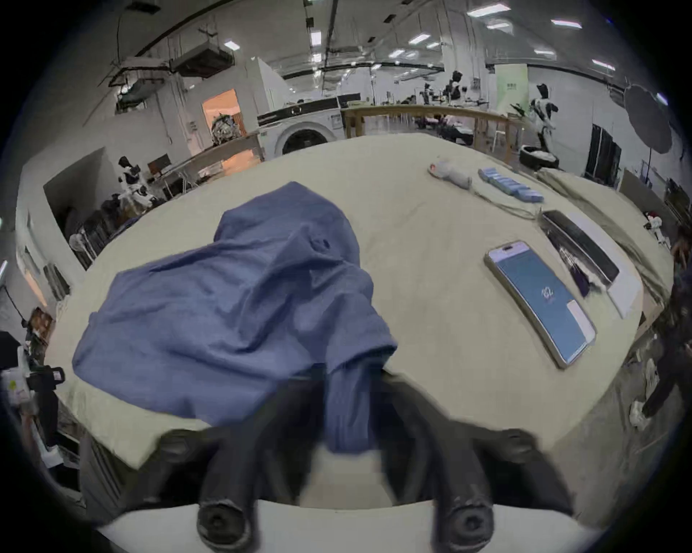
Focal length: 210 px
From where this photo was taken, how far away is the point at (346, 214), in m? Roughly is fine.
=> 0.32 metres.
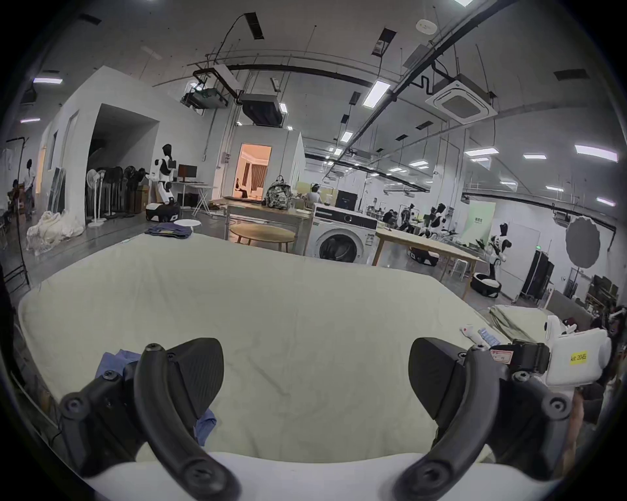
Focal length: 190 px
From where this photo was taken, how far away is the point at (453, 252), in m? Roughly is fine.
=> 1.76 metres.
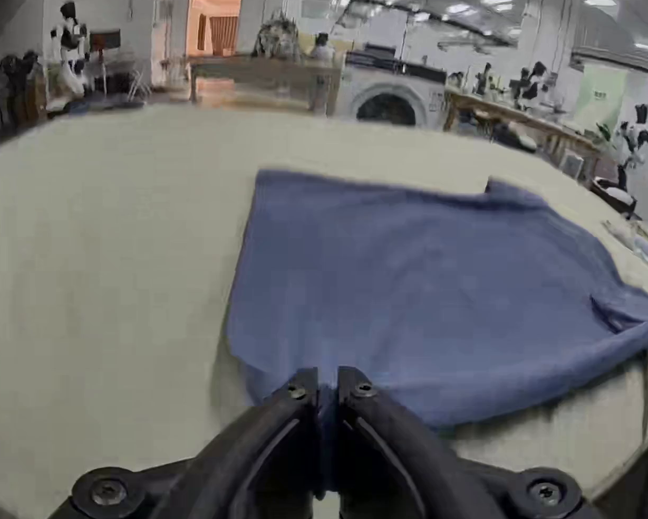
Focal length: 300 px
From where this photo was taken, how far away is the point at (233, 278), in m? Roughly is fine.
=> 0.29 metres.
